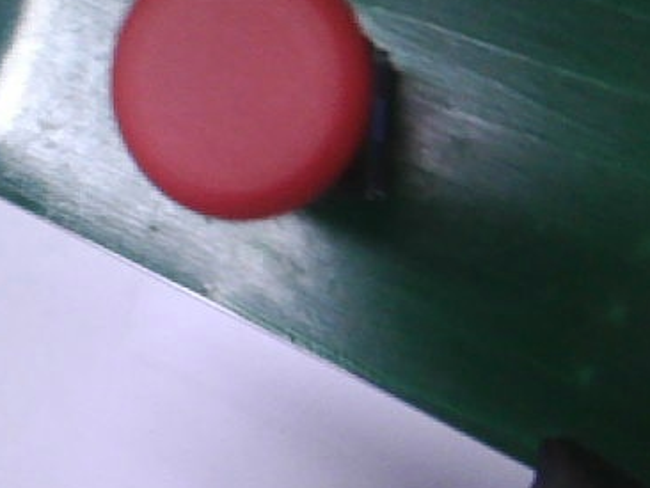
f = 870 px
**camera to the surface at (139, 158) distance pls
(Unit: centimeters)**
13.1

**What is the depth value of the surface at (89, 116), in centimeters?**
20.4

**Looking at this photo, what's the depth of the surface at (540, 306), in centimeters?**
19.4

**Is the camera closer to the surface at (585, 222) than to the surface at (125, 421)?**
Yes.

**So how far away from us is the surface at (231, 158) in this picture, in centimeters?**
12.6

**How far does the camera sit from the surface at (434, 4), in centimeters?**
19.4

**In the actual world, the surface at (89, 116) is how far from the surface at (125, 421), in centimeters?**
11.4

